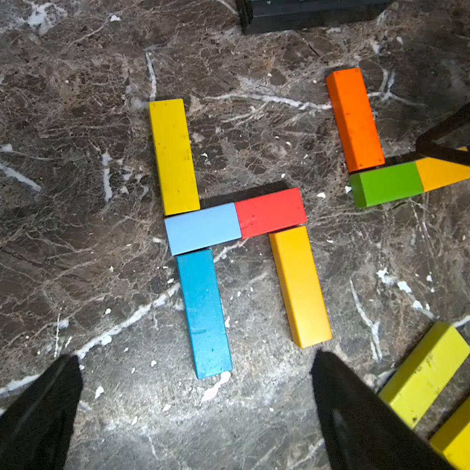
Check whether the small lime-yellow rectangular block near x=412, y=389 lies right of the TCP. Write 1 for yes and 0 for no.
1
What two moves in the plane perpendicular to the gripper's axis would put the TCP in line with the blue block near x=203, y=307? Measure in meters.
Shift 0.009 meters right and 0.091 meters down.
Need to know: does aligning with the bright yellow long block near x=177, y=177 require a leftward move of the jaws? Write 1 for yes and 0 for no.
1
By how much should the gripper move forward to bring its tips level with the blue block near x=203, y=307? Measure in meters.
The blue block near x=203, y=307 is 0.111 meters ahead.
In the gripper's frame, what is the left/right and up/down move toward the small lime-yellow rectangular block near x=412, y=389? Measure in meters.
Move 0.188 meters right and 0.163 meters down.
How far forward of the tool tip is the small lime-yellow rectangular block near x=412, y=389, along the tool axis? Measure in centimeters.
Close to 9.4 centimeters.
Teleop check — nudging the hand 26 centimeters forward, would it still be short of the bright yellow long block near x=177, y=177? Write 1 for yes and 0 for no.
0
